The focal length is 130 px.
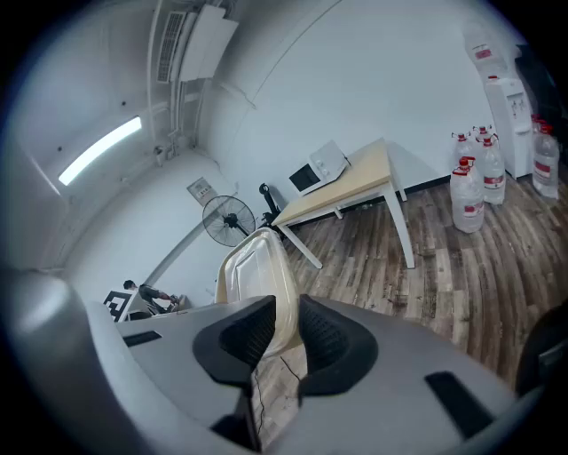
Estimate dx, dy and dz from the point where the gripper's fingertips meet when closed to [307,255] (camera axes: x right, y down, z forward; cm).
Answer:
(24.9, 23.5, 139.7)

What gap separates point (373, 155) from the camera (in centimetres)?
86.6

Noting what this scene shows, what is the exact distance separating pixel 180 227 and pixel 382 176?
3.417 metres

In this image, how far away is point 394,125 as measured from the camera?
0.975 meters

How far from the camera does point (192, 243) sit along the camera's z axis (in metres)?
2.674

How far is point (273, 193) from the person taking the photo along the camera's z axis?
279.2 centimetres

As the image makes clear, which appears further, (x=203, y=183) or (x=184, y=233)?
(x=203, y=183)

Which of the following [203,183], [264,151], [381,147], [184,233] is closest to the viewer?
[381,147]

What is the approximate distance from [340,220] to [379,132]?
1325 millimetres

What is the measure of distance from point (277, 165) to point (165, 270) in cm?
311.6

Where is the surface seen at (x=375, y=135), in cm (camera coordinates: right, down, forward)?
(99.7, -105.1, 116.3)

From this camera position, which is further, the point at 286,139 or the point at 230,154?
the point at 230,154

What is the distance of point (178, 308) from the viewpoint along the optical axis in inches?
73.96

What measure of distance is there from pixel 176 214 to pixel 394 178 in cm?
389.3

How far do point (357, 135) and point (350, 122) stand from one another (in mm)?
175

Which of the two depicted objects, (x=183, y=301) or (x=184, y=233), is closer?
(x=183, y=301)

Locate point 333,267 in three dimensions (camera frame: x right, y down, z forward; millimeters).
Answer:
(534, 420, 1462)

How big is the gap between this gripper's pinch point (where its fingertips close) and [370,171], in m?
0.881

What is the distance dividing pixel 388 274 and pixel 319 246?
1.088m

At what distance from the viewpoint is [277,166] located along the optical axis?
227.2 cm

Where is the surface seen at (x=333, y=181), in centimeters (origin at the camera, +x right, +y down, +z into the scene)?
(38.0, -38.9, 102.5)

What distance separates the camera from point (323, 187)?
43.22 inches

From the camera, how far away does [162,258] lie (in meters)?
2.213

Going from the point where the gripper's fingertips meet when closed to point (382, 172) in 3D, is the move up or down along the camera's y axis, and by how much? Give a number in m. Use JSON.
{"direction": "up", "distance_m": 0.351}

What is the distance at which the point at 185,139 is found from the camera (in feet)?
8.232

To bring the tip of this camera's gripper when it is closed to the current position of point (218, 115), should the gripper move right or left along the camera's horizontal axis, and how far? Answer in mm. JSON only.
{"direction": "left", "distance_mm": 1312}

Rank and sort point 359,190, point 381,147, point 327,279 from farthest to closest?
point 327,279
point 381,147
point 359,190
